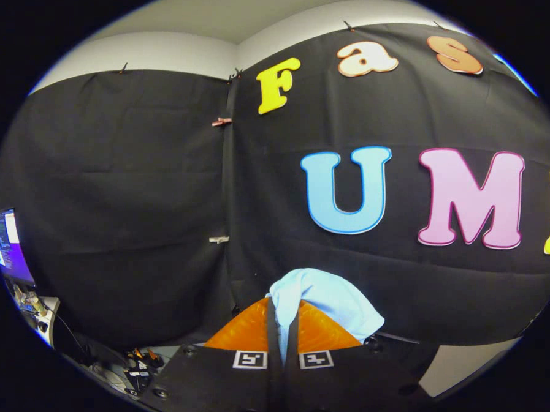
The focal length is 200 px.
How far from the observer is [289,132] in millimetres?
779

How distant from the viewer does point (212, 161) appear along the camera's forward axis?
101.3cm

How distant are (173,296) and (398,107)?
4.402 feet

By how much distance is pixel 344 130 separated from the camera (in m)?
0.612

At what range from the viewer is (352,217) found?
0.622 m

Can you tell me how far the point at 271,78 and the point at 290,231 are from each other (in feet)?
2.886

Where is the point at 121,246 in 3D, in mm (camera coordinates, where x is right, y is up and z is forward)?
(-706, -198, 700)

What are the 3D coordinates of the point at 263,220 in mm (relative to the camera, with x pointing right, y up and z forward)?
(-51, -74, 918)

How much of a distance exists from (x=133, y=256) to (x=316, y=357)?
0.978 meters

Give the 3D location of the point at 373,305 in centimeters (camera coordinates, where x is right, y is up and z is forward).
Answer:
(34.1, -39.8, 55.7)

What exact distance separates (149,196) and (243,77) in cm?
95.3

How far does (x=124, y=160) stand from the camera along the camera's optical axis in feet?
2.327

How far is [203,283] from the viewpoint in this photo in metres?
0.976

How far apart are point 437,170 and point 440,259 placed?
296mm

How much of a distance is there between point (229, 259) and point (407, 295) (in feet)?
2.940

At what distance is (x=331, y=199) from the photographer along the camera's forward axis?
0.675 m

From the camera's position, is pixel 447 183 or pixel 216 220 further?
pixel 216 220

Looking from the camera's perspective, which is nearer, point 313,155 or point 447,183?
point 447,183

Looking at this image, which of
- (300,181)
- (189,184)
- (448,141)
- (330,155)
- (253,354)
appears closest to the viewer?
(253,354)

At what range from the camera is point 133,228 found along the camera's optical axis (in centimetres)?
74.6

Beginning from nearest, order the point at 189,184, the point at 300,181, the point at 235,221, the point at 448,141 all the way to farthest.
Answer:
the point at 448,141
the point at 300,181
the point at 189,184
the point at 235,221

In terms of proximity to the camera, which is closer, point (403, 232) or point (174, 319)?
point (403, 232)

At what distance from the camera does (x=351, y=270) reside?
0.628 m
